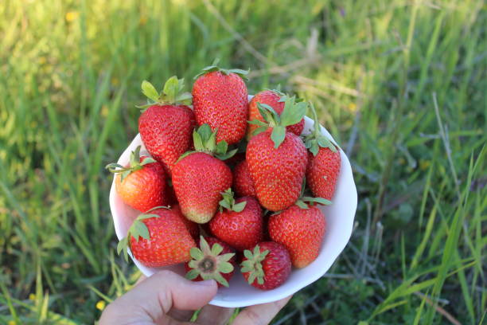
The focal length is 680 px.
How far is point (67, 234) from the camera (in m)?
0.52
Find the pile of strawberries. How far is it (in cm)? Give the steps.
Position in the image: (227, 181)
Edge pixels: (138, 127), (321, 240)
Span in pixels = sqrt((321 - 138)**2 + (240 - 127)**2) = 215 px
True span ~ 12.6 cm
Depth = focal length * true span / span in pixels = 680 * 12.6 / 215 = 39.9 cm
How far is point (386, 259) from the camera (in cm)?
50.0
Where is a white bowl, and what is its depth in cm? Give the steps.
Position in the image: (298, 276)
Edge pixels: (117, 236), (348, 238)
Span in pixels = sqrt((348 - 117)**2 + (238 - 236)**2) = 231 px
True span ~ 13.6 cm
Depth = focal length * true span / span in pixels = 680 * 13.6 / 231 = 40.0 cm
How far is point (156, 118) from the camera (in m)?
0.41
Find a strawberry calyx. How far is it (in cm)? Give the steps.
Position in the image: (209, 144)
Edge pixels: (192, 138), (235, 153)
Span in pixels = sqrt((235 - 192)**2 + (153 - 138)**2) = 46 px
True span ~ 2.7 cm
Depth = focal length * true span / span in pixels = 680 * 2.7 / 46 = 39.9 cm
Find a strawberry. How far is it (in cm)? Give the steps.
Position in the image: (278, 157)
Edge pixels: (274, 210), (286, 98)
Span in pixels = sqrt((286 - 274)**2 + (210 - 98)**2) = 113 px
True span ~ 6.4 cm
Depth = focal length * true span / span in pixels = 680 * 6.4 / 113 = 38.5 cm
